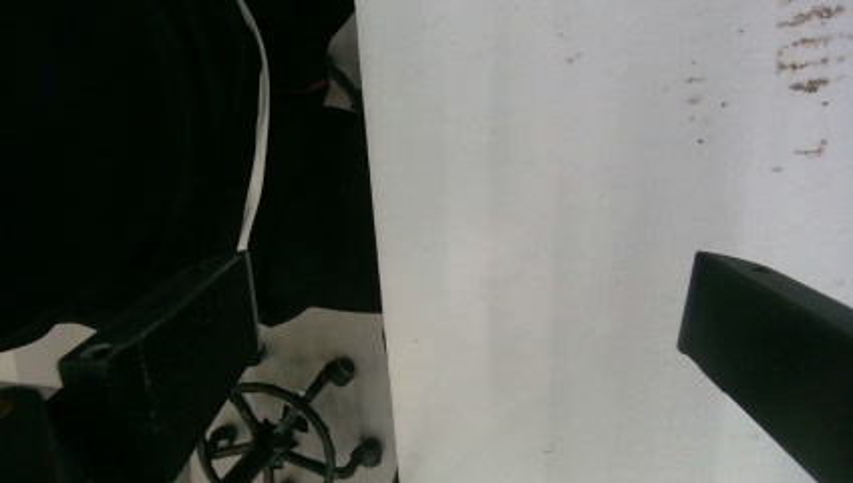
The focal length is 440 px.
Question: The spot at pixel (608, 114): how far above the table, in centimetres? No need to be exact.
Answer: 0 centimetres.

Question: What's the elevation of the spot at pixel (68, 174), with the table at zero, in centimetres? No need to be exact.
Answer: 4 centimetres.

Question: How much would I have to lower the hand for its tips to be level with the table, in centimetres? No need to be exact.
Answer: 15 centimetres.

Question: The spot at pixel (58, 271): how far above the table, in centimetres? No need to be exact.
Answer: 4 centimetres.

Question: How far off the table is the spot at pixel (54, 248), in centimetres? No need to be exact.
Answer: 4 centimetres.

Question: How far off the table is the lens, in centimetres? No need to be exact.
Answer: 26 centimetres.

